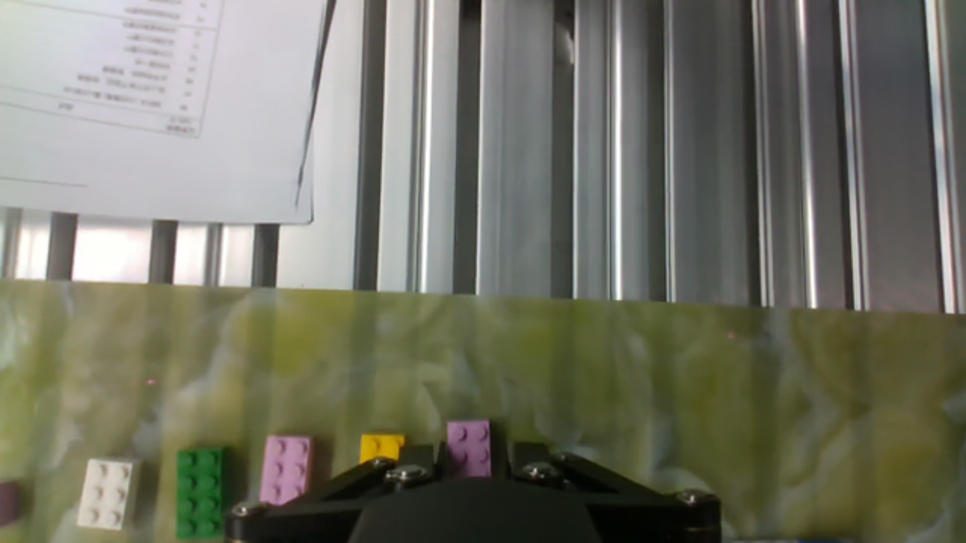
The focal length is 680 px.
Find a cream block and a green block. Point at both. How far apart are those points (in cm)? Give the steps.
Cream block: pixel (109, 493), depth ≈ 25.0 cm
Green block: pixel (201, 490), depth ≈ 25.1 cm
Gap across the image ≈ 3.3 cm
Depth gap = 25.1 - 25.0 = 0.1 cm
Straight-line distance = √(gap across the image² + depth gap²) = √(3.3² + 0.1²) = 3.3 cm
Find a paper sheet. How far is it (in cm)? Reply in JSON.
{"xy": [151, 106], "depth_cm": 27.8}
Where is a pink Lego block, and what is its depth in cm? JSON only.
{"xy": [470, 438], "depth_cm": 25.8}
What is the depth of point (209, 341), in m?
0.27
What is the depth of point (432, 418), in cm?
26.7
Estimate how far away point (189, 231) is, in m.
0.27
